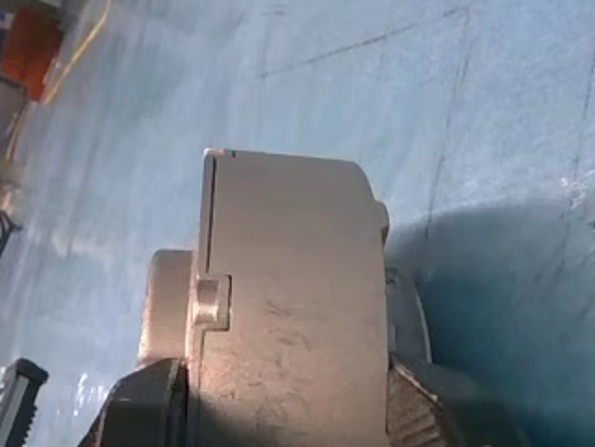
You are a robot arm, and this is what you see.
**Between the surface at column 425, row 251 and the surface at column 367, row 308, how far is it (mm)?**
They're about 62 mm apart.

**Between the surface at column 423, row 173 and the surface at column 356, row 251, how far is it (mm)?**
They're about 70 mm apart.

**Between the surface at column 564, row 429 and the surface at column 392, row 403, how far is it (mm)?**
They're about 36 mm apart.

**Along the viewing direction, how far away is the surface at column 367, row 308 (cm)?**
Approximately 10 cm.

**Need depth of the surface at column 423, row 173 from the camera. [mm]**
Maybe 167 mm.

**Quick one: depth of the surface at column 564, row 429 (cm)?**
I'd estimate 11 cm.

